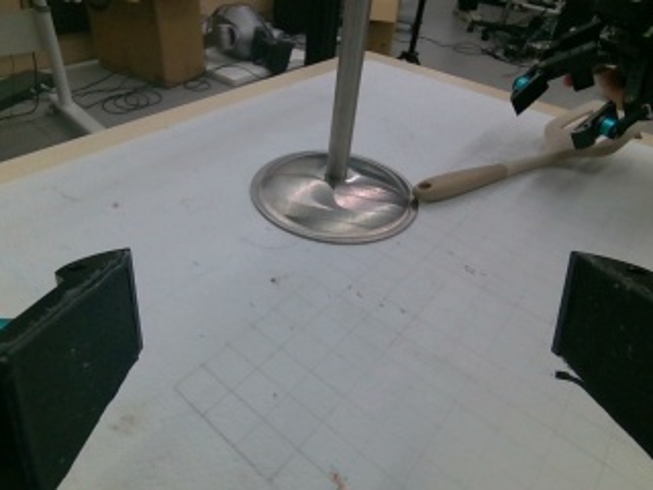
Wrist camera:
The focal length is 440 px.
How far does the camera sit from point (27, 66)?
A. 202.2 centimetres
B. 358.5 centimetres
A

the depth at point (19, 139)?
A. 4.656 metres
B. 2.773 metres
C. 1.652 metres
C

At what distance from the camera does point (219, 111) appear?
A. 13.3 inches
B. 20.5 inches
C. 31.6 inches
B

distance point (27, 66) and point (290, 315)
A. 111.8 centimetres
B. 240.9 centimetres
B

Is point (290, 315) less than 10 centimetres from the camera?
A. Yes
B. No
B

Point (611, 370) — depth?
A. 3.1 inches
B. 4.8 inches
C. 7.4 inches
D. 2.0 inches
A

